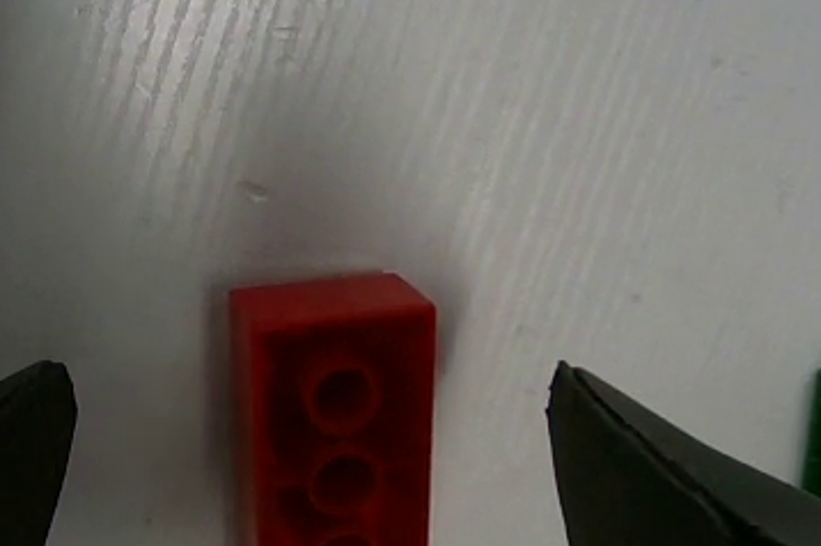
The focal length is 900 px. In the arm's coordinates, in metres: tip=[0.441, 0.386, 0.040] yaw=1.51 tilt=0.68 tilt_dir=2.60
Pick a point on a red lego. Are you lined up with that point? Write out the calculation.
Red lego: at (333, 352)
Going straight down, the gripper lands at: (309, 383)
Gap right in the image ≈ 0.004 m
Gap up in the image ≈ 0.007 m
Image right, in the arm's axes = (cos(yaw), sin(yaw)) = (cos(1.51), sin(1.51)) = (0.061, 0.998)
Image up, in the arm's axes = (-sin(yaw), cos(yaw)) = (-0.998, 0.061)
Move = gap right × image right + gap up × image up = 0.004 × (0.061, 0.998) + 0.007 × (-0.998, 0.061) = (-0.007, 0.004) m
Target = tip + move = (0.441, 0.386) + (-0.007, 0.004) = (0.434, 0.390) m
Distance to move = √((-0.007)² + 0.004²) = 0.008 m
Lined up (within 0.02 m)? 0.008 < 0.02, so yes
